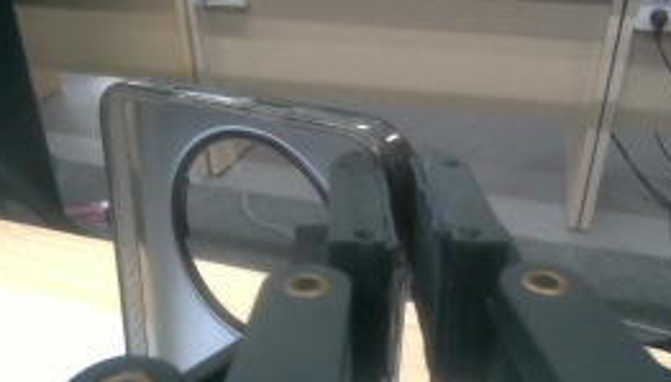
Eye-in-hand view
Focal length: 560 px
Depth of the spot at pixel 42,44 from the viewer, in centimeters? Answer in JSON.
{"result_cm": 188.4}

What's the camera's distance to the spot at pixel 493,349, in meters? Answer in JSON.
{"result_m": 0.079}

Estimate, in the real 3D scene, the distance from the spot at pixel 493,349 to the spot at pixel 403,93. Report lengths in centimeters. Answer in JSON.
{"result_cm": 155.7}

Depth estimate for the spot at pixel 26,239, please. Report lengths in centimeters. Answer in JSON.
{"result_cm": 52.4}

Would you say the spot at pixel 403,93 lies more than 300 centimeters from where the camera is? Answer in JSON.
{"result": false}

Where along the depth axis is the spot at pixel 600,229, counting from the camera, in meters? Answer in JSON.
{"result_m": 1.639}

